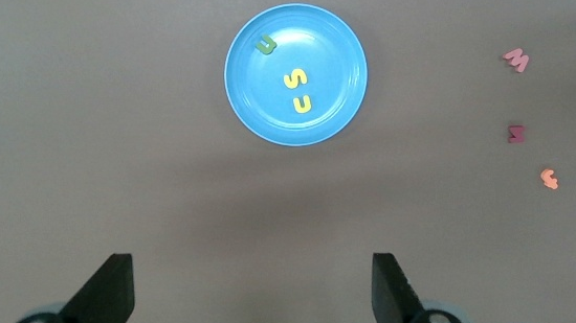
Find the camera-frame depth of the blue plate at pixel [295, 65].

Approximately 57.7 cm.

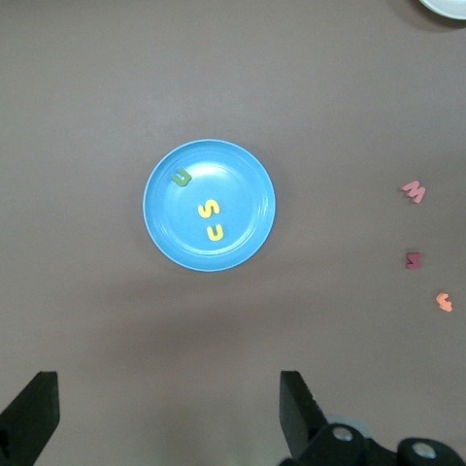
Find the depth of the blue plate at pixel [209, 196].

Approximately 57.7 cm.

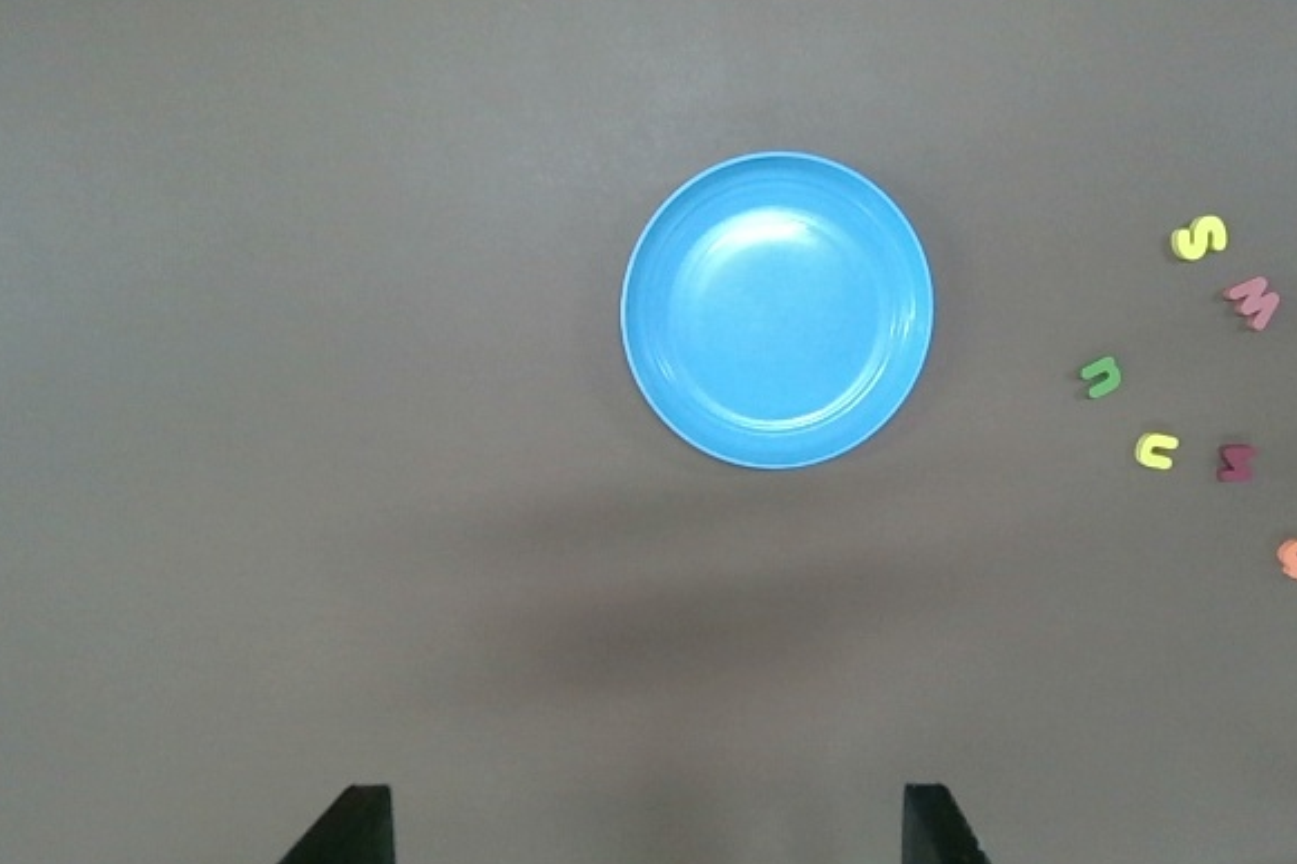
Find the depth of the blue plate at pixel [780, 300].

Approximately 56.1 cm.

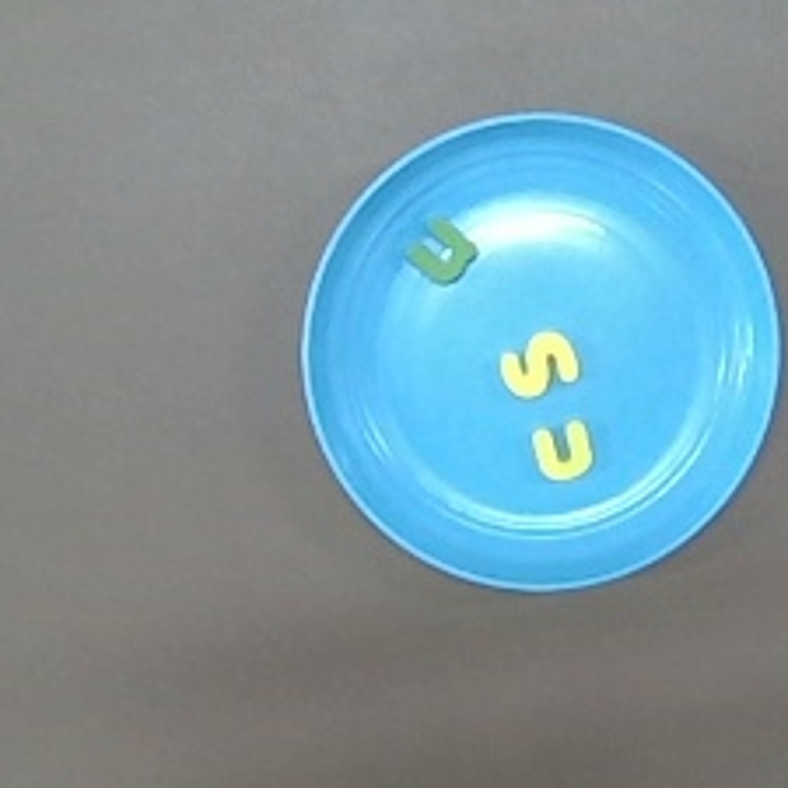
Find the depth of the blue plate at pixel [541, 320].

Approximately 57.7 cm.

